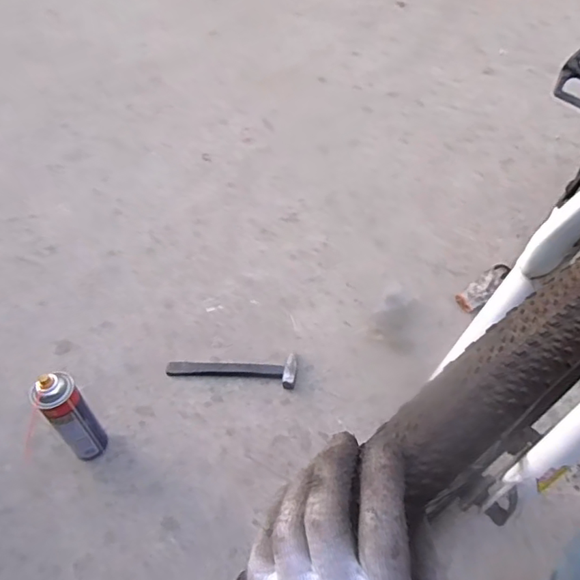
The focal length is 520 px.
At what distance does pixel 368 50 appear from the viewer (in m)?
2.153

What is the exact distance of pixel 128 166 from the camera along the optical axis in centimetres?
162.5

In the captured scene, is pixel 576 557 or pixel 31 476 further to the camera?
pixel 31 476

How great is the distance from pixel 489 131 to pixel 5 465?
1641 millimetres

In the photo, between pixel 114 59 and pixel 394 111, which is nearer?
pixel 394 111

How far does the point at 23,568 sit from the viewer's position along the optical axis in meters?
0.835

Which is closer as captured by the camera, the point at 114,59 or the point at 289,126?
the point at 289,126

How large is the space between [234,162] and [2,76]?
1202 millimetres

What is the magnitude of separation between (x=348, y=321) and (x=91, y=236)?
28.83 inches

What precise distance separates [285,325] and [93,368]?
433 millimetres

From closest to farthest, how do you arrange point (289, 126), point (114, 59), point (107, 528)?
point (107, 528)
point (289, 126)
point (114, 59)

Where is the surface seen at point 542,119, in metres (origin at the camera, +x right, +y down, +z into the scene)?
(0.833, -0.562, 1.702)

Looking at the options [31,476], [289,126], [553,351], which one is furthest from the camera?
[289,126]

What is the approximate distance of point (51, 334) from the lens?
3.993ft

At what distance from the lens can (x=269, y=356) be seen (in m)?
1.106

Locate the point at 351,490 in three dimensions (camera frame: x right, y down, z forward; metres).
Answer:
(0.035, 0.116, 0.298)

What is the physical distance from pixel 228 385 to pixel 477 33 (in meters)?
1.919

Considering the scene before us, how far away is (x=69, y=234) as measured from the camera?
139.4 centimetres

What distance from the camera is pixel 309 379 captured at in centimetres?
106.5

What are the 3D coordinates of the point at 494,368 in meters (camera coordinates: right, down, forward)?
(0.120, 0.046, 0.302)

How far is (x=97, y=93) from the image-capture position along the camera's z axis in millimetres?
1909

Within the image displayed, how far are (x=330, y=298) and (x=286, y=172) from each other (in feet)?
1.637

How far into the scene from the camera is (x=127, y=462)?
97.5cm
